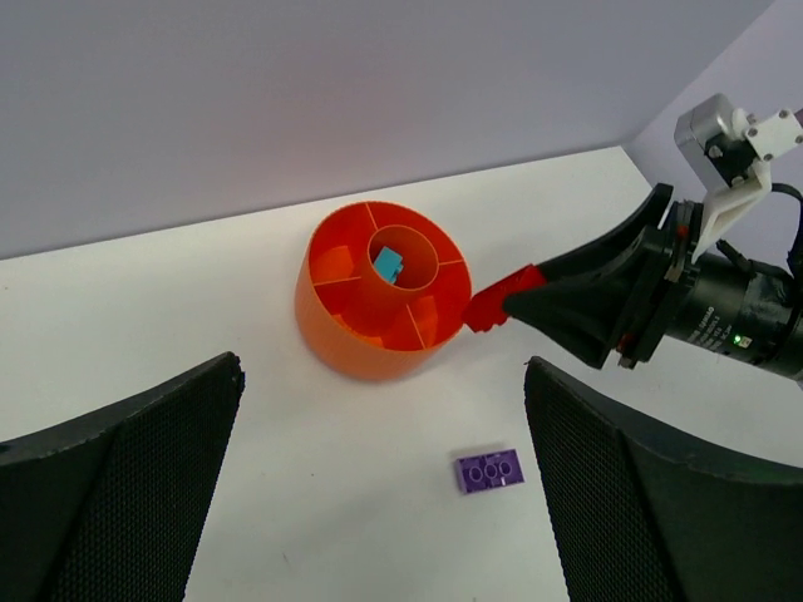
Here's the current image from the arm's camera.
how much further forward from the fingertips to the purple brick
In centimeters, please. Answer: ~8.9 centimetres
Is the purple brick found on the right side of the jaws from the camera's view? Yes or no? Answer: Yes
